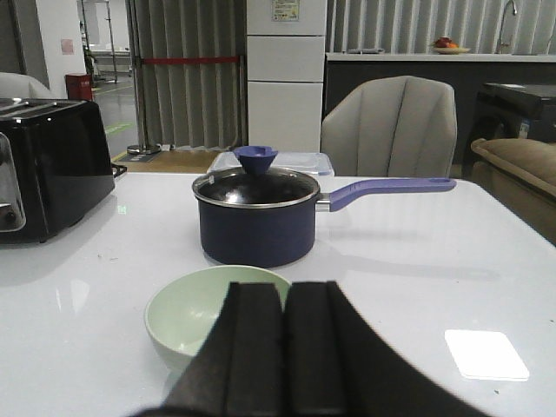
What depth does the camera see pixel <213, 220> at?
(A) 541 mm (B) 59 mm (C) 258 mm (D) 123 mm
A
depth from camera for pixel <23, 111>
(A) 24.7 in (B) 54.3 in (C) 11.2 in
A
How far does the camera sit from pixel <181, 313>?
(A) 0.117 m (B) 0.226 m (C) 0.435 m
C
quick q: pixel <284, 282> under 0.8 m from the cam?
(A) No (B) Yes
B
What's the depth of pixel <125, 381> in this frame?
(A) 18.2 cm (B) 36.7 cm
B
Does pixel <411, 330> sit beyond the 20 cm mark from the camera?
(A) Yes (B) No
A
